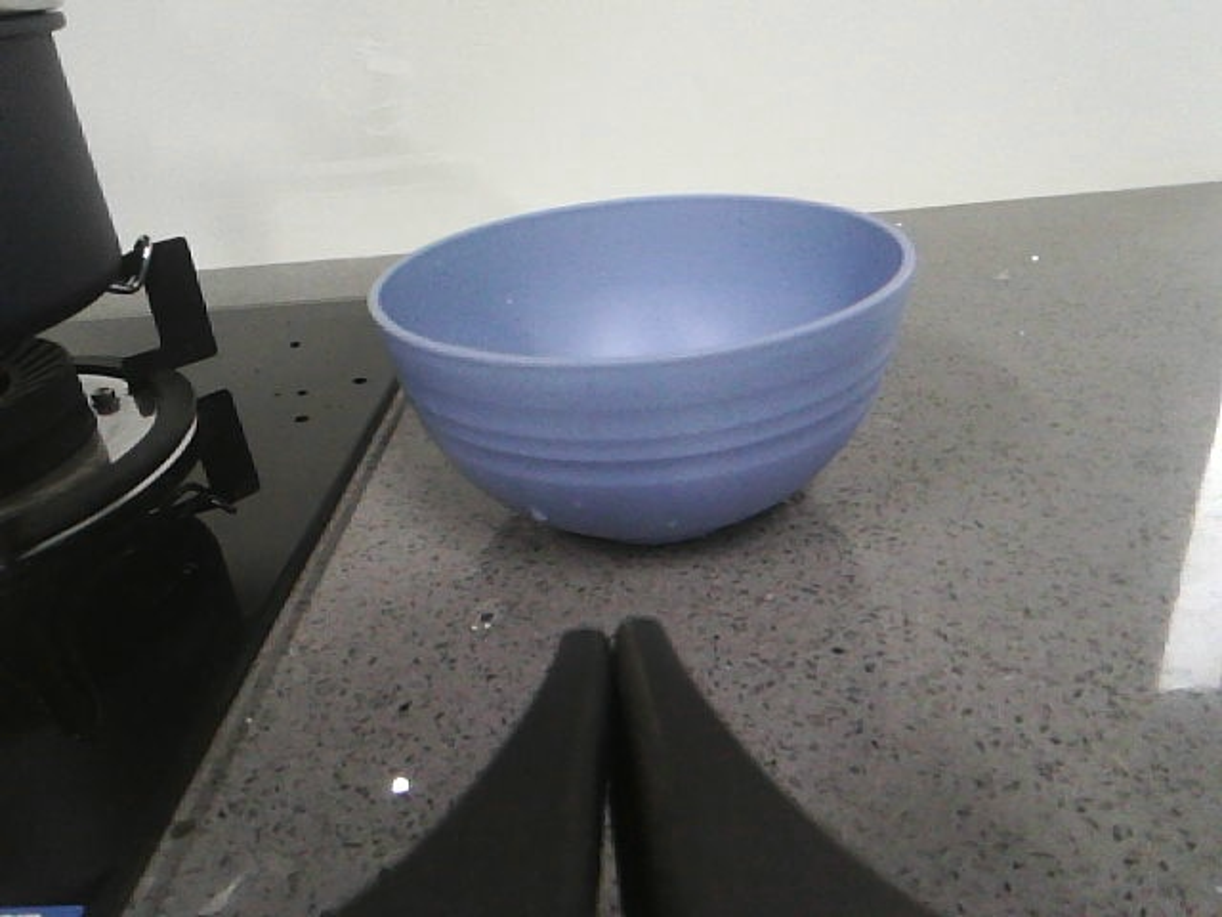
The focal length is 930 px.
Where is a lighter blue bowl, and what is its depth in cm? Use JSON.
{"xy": [638, 363], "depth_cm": 19.5}
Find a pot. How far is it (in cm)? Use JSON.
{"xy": [39, 172], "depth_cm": 27.2}
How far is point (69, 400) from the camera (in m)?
0.322
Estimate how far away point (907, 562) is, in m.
0.248
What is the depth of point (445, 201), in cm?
56.9
